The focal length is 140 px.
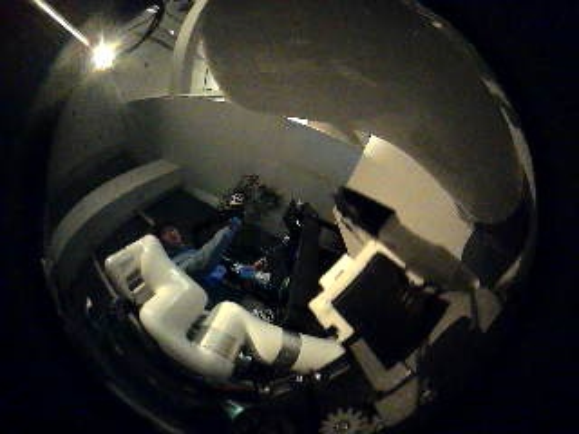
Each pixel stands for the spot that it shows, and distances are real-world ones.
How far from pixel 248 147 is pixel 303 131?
812 mm

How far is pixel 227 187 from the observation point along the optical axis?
7.810 feet

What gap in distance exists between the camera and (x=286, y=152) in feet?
5.63

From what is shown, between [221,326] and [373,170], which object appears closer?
[221,326]

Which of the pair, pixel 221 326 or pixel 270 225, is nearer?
pixel 221 326

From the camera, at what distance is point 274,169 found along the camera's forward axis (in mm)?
1907

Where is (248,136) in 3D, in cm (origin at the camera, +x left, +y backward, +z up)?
(54.4, -172.7, 107.6)

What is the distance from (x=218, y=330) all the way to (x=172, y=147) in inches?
139.19

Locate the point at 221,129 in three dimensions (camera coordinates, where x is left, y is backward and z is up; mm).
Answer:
(1006, -1763, 1285)

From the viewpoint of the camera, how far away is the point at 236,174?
2.17 m

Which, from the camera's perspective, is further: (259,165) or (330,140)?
(259,165)

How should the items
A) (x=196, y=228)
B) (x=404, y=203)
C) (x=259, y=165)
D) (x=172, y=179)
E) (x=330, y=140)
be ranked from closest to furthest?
1. (x=404, y=203)
2. (x=196, y=228)
3. (x=330, y=140)
4. (x=259, y=165)
5. (x=172, y=179)

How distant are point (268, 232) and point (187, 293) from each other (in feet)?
8.28

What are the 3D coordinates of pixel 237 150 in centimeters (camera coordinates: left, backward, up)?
(75.4, -190.4, 94.9)

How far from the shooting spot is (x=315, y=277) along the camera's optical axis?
1.668 ft

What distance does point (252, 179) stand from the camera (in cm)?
206.1

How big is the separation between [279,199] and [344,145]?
48.41 inches

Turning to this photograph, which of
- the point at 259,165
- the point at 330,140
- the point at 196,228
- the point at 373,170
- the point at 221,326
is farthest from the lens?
the point at 259,165

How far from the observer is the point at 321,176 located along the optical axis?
5.781 feet

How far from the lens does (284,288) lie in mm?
552

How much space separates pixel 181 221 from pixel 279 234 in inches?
73.85

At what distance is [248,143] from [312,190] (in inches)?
44.34

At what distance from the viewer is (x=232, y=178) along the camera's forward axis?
2.23m
